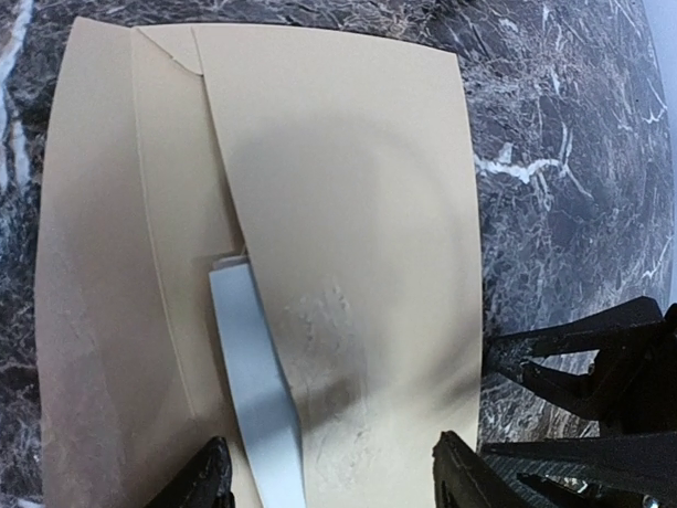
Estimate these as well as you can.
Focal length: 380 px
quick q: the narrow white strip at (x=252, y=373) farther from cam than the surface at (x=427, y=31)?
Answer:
No
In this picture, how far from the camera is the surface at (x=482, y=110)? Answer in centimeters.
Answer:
Around 13.8 cm
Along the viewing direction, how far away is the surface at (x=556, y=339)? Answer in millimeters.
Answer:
Around 134 mm
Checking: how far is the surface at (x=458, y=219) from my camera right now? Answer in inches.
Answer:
Around 5.2 in
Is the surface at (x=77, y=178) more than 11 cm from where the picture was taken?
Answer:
No
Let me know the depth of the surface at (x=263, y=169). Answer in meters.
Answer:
Around 0.094 m
